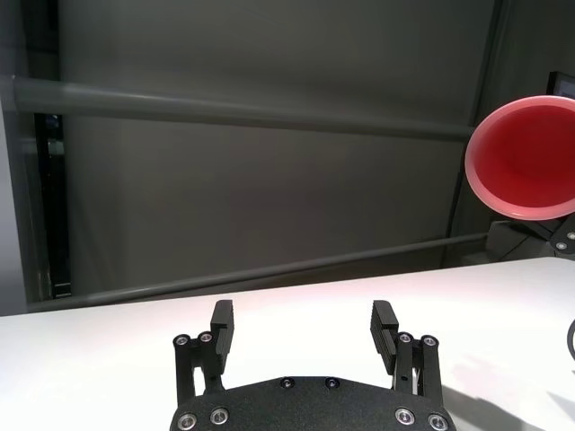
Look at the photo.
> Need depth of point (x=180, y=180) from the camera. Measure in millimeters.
834 millimeters.
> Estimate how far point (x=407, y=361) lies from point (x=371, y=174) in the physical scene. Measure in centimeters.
105.3 centimeters.
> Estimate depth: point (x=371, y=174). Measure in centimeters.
114.2 centimeters.
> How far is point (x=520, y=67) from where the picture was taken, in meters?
1.377 meters.
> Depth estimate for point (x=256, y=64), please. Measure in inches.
33.8 inches.
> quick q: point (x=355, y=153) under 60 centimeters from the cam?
No.
